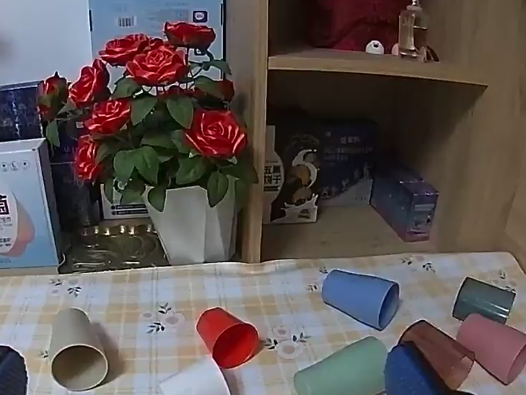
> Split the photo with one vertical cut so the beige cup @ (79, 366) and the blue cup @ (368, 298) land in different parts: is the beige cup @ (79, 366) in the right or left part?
left
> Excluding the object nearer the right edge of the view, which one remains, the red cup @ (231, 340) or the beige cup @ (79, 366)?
the beige cup
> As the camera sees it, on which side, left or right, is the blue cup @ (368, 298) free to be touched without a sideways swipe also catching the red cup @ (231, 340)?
right
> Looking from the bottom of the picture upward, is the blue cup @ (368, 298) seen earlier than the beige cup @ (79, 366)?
no
